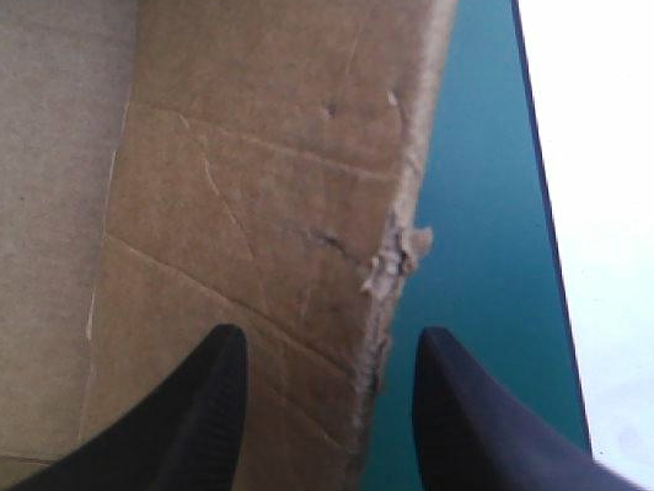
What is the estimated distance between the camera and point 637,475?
267 mm

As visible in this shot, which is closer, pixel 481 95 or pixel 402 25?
pixel 402 25

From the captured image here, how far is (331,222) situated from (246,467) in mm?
57

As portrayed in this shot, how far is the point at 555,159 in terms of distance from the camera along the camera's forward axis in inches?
9.35

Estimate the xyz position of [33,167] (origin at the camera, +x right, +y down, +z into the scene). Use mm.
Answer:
(-102, -27, 210)

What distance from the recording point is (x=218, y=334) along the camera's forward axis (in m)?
0.113

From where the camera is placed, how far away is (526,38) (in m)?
0.228

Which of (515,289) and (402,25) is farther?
(515,289)

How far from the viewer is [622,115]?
24.0 centimetres

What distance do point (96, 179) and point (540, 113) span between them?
0.167m

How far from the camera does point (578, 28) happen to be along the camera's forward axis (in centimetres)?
23.1

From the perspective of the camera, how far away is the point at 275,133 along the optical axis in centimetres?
13.0

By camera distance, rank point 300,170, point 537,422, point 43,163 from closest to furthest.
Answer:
point 537,422
point 300,170
point 43,163

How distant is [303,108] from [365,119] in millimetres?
19

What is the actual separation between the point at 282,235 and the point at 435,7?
5.4 cm

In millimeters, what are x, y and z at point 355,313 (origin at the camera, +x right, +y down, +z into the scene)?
(5, 12, 109)

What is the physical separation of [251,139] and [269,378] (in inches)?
2.09

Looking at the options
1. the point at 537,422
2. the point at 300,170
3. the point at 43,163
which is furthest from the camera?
the point at 43,163

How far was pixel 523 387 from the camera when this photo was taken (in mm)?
247

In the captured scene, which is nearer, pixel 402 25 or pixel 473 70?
pixel 402 25

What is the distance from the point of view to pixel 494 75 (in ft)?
0.735

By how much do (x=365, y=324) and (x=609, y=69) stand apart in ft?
0.605

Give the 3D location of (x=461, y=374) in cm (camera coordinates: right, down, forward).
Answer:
(2.2, 2.1, 9.9)
